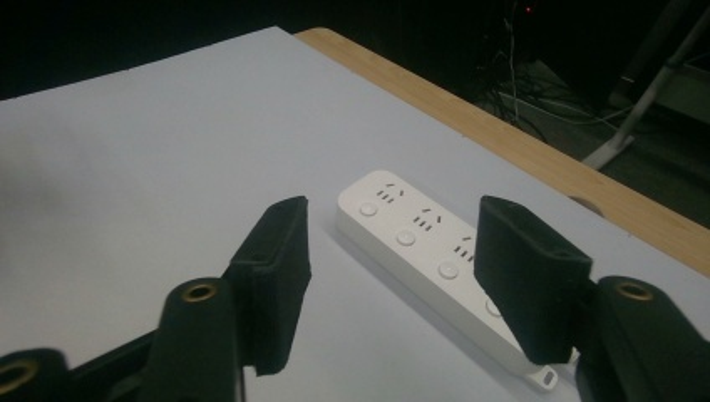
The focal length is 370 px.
Which lies at the greater depth: the power strip at 417,235 or point 208,149?
Answer:
point 208,149
I need the actual distance from point 583,42 to the power strip at 417,235, not the on-screen one. (in centimeters) Roughly is fine.
Answer:
161 cm
Distance from point 245,141 to point 208,149? (in centimeters) Roughly is fine.
Answer:
4 cm
Tell me which of point 109,307 and point 174,57 sits nearer to the lens.
Answer:
point 109,307
What depth would a depth sensor at the camera report for point 22,183? (in centimeters) Roughly is fine.
Answer:
35 cm
how far apart point 174,57 and point 22,183
(in centimeters) Roughly is fine.
Answer:
28 cm
Compute the depth of point 278,381 in camera coordinates. (in centimeters) Roughly is fine.
Answer:
24 cm
